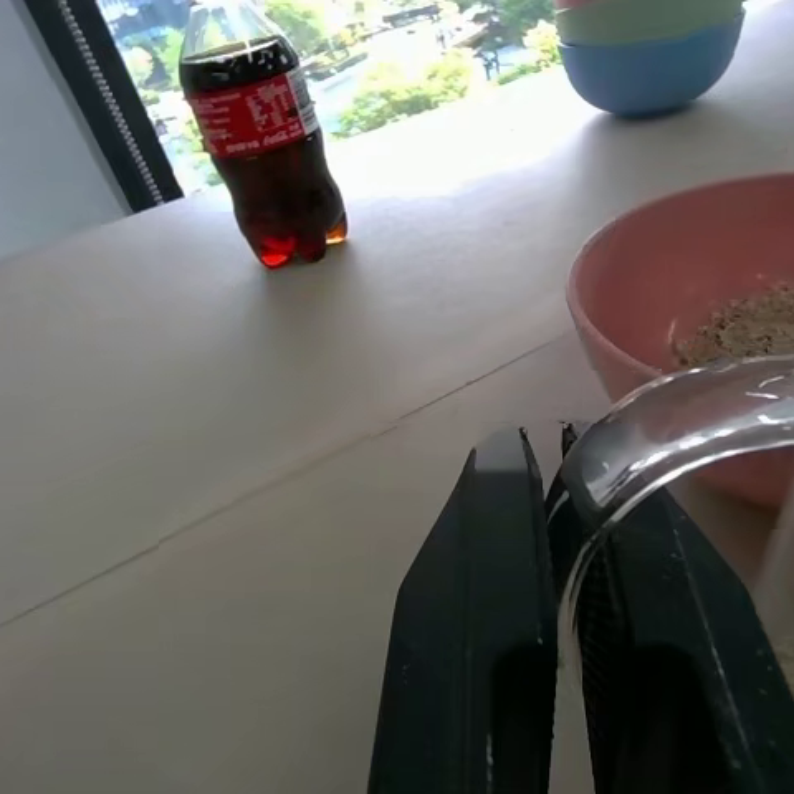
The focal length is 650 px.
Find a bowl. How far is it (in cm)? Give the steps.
Location: (644, 78)
Edges: (572, 86), (732, 58)
Apparent size = √((732 - 572)² + (86 - 58)²) = 162 px
Real size ≈ 11.0 cm
Distance from the camera = focal length · real size / apparent size = 650 · 11.0 / 162 = 44.1 cm
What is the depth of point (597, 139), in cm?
44.3
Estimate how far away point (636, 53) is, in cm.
42.6
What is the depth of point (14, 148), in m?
0.629
